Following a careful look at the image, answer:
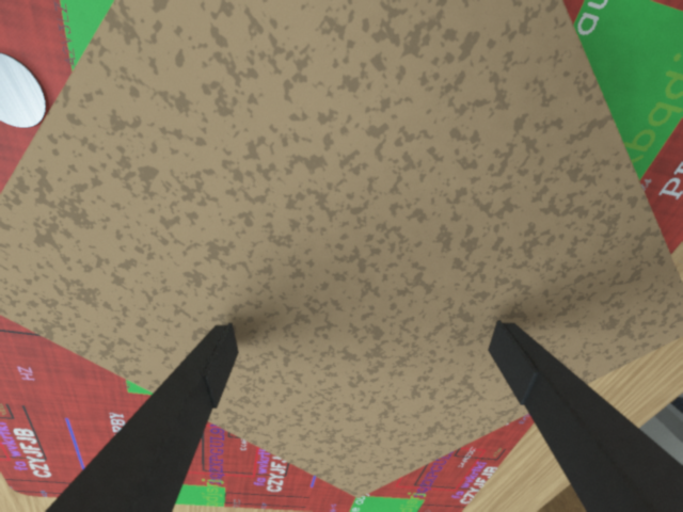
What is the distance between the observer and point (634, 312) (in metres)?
0.127

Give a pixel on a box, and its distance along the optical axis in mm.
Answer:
[337, 217], 101 mm

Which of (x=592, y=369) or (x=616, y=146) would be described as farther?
(x=592, y=369)

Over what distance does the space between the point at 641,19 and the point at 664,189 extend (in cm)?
7.7

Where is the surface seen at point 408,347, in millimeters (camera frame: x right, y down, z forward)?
(30, 40, 131)

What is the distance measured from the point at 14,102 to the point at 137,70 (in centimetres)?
7.8

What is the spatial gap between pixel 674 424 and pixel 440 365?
5.821 feet

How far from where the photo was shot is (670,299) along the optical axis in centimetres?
12.4

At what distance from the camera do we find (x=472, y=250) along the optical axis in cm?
11.0

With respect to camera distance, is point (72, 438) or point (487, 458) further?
point (487, 458)

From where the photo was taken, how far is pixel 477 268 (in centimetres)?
11.3

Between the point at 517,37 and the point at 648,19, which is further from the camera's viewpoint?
the point at 648,19

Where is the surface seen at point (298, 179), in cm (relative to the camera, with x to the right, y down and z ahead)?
(-1.4, -2.5, 9.5)

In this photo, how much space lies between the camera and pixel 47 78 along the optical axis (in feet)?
0.366

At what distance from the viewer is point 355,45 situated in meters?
0.079

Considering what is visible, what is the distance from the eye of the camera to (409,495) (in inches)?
10.60

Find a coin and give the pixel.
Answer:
(20, 94)

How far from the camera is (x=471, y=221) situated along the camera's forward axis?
104 millimetres

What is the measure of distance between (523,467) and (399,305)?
25.0 centimetres
